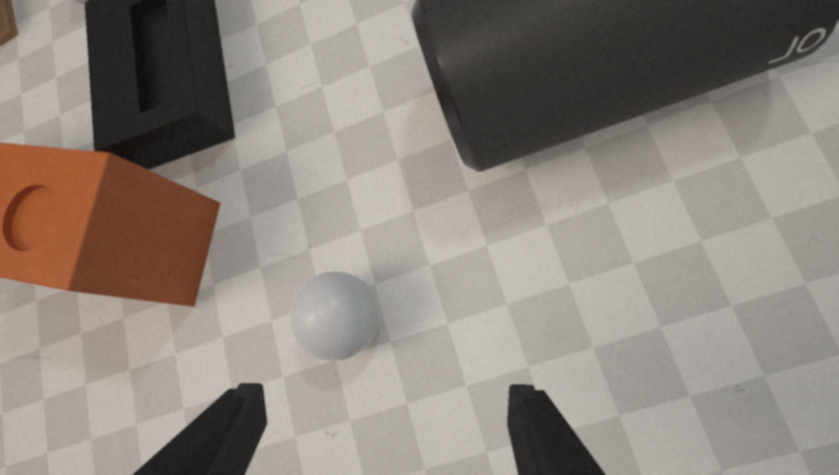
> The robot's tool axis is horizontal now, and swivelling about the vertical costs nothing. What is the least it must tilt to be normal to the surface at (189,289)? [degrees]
0
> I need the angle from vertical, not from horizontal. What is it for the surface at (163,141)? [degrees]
0
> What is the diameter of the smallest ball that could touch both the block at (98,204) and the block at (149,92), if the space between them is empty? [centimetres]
1.0
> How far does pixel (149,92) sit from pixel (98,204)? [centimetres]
8.3
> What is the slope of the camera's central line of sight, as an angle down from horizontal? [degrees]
71
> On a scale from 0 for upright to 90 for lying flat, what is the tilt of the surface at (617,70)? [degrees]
35
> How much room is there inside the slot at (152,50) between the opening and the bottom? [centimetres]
0.7
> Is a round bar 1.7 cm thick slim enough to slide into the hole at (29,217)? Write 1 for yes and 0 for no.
1
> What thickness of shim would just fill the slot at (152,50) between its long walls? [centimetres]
2.0
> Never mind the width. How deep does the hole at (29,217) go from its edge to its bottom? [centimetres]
0.3
